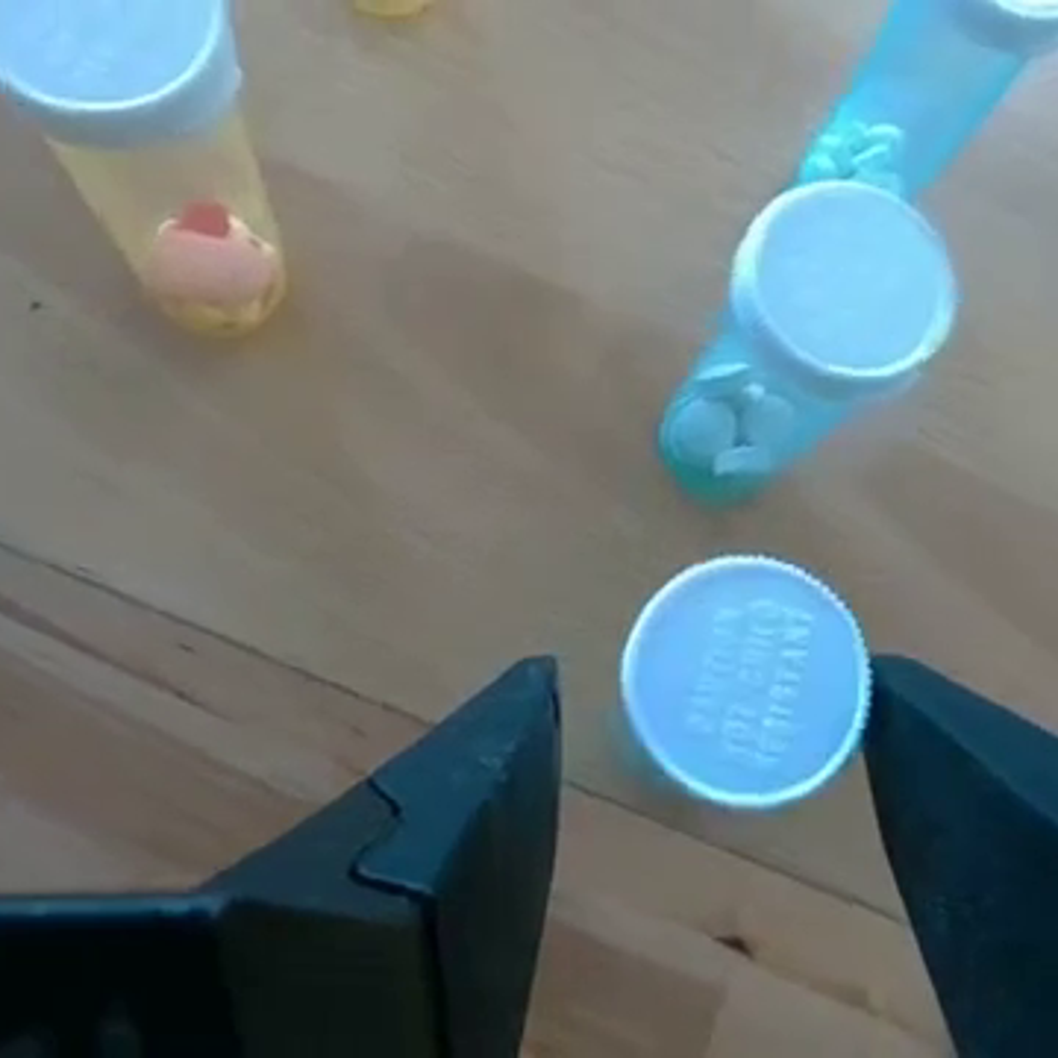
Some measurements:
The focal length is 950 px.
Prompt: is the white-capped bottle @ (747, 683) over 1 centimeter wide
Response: yes

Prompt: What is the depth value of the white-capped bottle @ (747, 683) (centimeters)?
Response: around 9.6 centimeters

